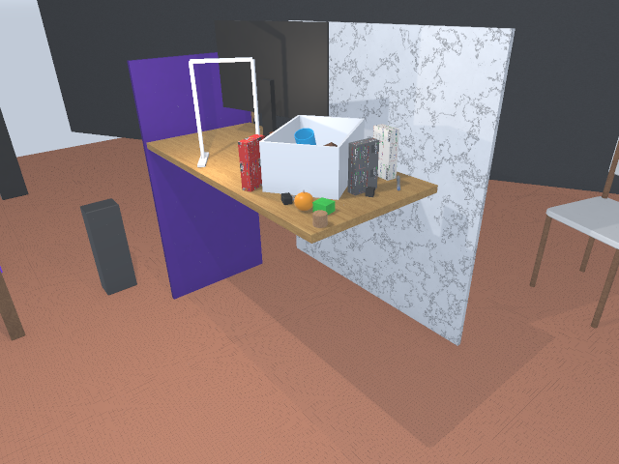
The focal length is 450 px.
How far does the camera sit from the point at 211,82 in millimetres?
2154

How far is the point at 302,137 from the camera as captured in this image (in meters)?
1.65

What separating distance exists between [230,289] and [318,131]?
115.2 cm

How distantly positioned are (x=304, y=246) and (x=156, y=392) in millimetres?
1290

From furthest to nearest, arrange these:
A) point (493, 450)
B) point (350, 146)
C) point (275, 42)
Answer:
point (275, 42) → point (493, 450) → point (350, 146)

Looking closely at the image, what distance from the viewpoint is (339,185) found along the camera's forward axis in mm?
1433

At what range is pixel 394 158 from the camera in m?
1.55

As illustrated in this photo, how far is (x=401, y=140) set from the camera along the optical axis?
1.98 meters

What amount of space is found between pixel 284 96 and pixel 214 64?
52.2cm

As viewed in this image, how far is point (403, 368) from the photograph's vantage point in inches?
77.38

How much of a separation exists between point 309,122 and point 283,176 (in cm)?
38.1

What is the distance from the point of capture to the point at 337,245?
258.1 cm

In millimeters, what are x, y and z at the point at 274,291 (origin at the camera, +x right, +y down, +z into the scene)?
(-195, 328, 2502)

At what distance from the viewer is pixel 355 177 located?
1.44 metres

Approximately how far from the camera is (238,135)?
2.13 meters

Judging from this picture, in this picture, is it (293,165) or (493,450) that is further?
(493,450)

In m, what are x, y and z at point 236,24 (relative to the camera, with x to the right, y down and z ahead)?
(-0.296, -0.841, 1.838)

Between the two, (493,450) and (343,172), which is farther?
(493,450)

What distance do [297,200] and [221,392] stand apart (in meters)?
0.97

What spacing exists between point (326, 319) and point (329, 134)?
97.3cm

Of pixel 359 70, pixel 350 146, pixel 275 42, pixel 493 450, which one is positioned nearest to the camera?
pixel 350 146

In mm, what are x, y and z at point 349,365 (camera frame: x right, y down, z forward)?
(176, 587, 1987)
